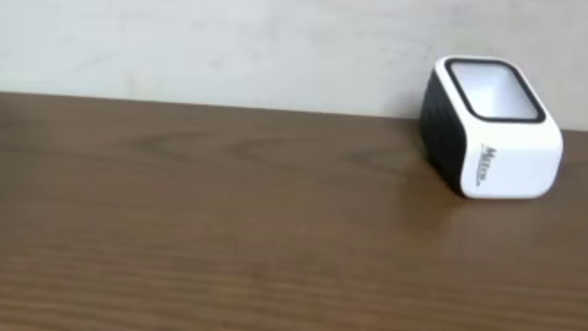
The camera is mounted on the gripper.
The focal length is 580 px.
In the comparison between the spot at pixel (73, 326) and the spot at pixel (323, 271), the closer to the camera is the spot at pixel (73, 326).
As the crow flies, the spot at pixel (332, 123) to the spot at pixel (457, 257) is 22.7 centimetres.
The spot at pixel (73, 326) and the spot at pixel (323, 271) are 16.8 centimetres apart.
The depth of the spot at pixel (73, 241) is 38.3 centimetres.
